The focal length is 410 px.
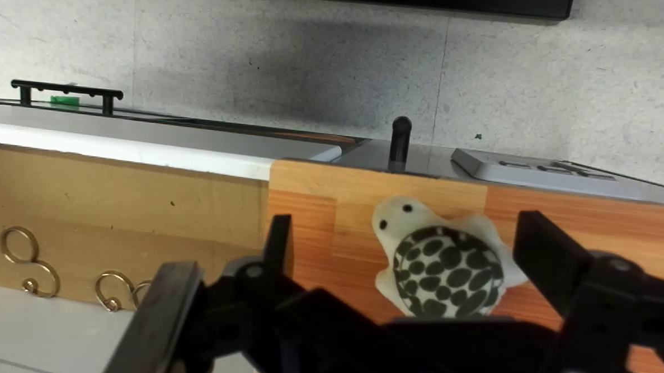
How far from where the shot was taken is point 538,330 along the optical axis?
9.3cm

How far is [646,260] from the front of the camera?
0.615 ft

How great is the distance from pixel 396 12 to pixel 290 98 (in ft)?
0.810

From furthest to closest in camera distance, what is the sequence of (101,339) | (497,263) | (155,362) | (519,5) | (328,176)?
1. (519,5)
2. (101,339)
3. (328,176)
4. (497,263)
5. (155,362)

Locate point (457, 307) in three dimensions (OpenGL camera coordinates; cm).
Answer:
(5.6, -5.4, -18.2)

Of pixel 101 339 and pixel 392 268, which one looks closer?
pixel 392 268

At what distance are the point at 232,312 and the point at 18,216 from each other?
0.348 metres

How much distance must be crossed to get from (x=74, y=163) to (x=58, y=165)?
0.049ft

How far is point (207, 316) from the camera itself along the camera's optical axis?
0.109 m

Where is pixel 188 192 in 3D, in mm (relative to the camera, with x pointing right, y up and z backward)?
(-112, -5, -323)

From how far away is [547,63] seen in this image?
27.53 inches

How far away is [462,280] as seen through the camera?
7.12 inches

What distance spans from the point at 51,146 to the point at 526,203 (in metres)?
0.280

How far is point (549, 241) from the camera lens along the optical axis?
0.446ft

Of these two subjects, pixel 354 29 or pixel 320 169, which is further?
pixel 354 29

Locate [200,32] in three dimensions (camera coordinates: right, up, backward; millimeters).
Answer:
(-255, 299, -798)

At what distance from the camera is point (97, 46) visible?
2.760ft

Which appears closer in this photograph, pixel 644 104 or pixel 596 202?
pixel 596 202

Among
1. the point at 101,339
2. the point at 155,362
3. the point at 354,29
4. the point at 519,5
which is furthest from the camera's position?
the point at 354,29

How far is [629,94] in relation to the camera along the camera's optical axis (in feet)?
2.246

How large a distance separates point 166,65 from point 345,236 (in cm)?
74.7

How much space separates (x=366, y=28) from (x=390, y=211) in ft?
2.033

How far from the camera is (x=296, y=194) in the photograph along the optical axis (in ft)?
0.699
